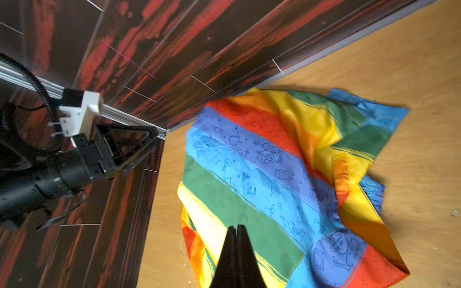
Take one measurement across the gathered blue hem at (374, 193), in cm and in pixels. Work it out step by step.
True size: about 3.1 cm
Edge pixels: (368, 197), (385, 187)
Apparent size = sqrt((385 - 368)^2 + (197 - 187)^2) = 20 px
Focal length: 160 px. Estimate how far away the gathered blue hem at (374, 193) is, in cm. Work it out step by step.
Depth = focal length * true size / apparent size = 160 * 3.1 / 20 = 24.8 cm
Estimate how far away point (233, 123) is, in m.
0.329
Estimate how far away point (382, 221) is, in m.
0.238
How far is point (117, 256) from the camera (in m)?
0.645
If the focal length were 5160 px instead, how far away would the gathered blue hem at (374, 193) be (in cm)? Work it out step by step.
Depth = focal length * true size / apparent size = 5160 * 3.1 / 20 = 799.8 cm
